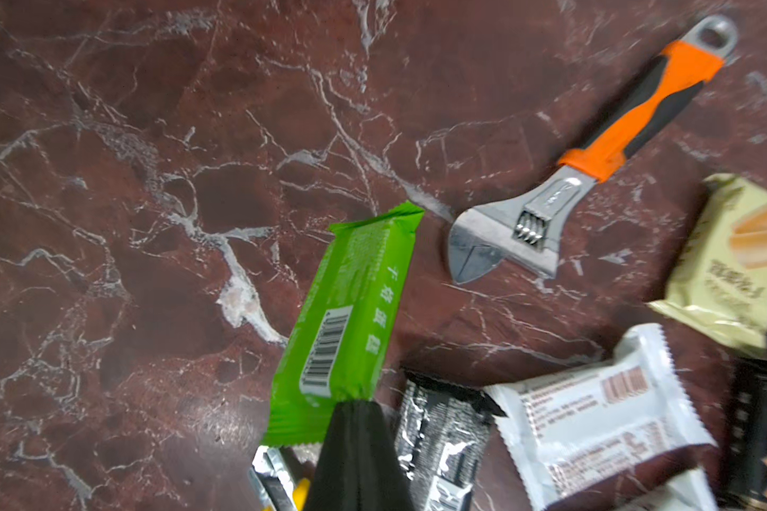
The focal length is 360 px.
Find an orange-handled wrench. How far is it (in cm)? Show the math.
Location: (689, 60)
Edges: (637, 85), (672, 118)
Size in the image = sqrt((672 - 637)^2 + (118 - 85)^2) = 48 px
Real size ≈ 2.5 cm
Distance = focal length * real size / size in the image = 360 * 2.5 / 48 = 18.8 cm
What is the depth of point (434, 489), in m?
0.164
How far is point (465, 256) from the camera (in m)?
0.181
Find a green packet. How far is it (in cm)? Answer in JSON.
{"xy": [333, 357], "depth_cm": 10.4}
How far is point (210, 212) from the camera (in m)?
0.197
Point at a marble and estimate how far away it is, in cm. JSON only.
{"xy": [312, 62], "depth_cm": 20.6}
